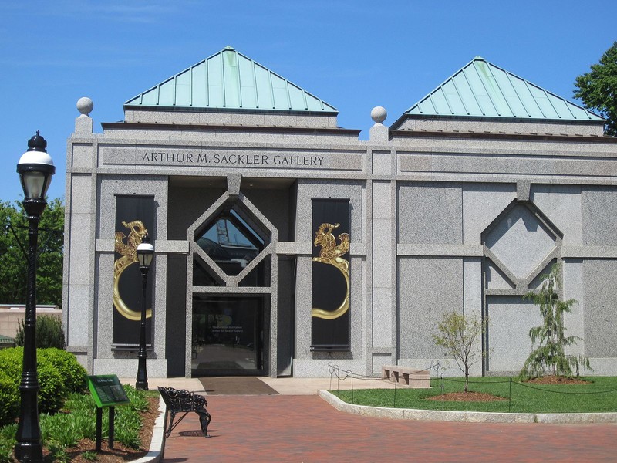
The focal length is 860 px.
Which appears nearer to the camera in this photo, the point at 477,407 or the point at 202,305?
the point at 477,407

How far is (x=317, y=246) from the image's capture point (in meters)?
31.1

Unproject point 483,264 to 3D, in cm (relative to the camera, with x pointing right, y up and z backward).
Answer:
(646, -121, -3188)

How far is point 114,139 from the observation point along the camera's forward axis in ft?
100

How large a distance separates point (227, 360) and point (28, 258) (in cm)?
2073

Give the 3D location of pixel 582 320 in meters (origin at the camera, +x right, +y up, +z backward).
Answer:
(10.14, -3.29, -31.89)

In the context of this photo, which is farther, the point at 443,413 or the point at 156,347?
the point at 156,347

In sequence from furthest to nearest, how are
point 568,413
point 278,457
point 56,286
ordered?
1. point 56,286
2. point 568,413
3. point 278,457

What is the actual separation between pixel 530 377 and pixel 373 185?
29.3ft

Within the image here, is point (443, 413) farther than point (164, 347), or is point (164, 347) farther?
point (164, 347)

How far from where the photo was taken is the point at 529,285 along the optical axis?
3219 centimetres

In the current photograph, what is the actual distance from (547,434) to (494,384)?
10.2 m

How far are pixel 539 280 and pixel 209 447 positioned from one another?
20.1 m

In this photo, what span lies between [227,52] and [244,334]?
39.0 ft

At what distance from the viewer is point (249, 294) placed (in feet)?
103

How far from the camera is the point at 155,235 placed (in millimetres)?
30578

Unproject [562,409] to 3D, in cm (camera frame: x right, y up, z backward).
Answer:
(553, -387, -1875)

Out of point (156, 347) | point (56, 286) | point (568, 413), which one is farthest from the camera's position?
point (56, 286)

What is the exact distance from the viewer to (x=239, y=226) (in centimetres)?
3250

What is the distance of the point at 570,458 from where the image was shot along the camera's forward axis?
13406 millimetres

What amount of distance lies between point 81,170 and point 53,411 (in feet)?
52.1

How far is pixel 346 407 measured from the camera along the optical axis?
20047 millimetres

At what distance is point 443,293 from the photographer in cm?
3131
